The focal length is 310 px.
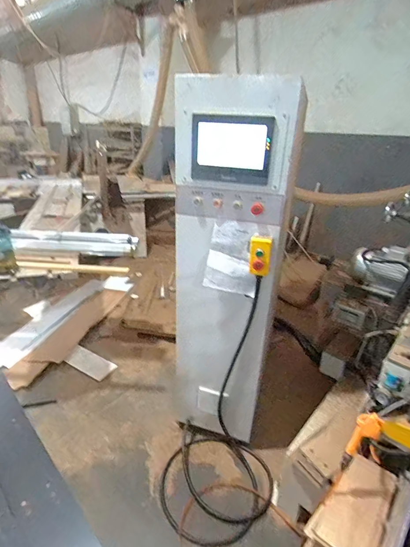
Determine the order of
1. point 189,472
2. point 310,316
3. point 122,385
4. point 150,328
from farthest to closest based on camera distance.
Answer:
point 310,316, point 150,328, point 122,385, point 189,472

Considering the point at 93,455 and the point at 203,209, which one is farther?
the point at 93,455

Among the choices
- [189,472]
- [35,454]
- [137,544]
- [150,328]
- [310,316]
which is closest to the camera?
[35,454]

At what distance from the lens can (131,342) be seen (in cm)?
226.2

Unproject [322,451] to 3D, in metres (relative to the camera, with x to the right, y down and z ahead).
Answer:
(0.416, 0.632, 1.112)

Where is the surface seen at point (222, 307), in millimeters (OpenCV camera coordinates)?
(74, 140, 1295)

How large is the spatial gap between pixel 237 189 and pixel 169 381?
1386 mm

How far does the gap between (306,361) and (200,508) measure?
2.814 feet

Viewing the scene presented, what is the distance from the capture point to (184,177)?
1.100 m

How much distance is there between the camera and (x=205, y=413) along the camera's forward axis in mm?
1547

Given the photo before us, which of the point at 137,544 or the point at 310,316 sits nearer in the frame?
the point at 137,544

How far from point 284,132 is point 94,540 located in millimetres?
1187

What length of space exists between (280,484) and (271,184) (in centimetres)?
128.6

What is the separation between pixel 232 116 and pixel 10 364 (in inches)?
80.17

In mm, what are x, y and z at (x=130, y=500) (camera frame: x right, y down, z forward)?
(-320, 977, 1350)

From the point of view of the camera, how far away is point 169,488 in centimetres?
140.7

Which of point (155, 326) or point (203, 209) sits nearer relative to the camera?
point (203, 209)

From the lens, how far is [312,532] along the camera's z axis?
825mm

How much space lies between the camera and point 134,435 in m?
1.641

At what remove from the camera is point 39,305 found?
2.614 metres

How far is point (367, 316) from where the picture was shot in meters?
1.372

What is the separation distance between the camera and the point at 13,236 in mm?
1617

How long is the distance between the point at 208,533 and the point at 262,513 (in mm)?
238
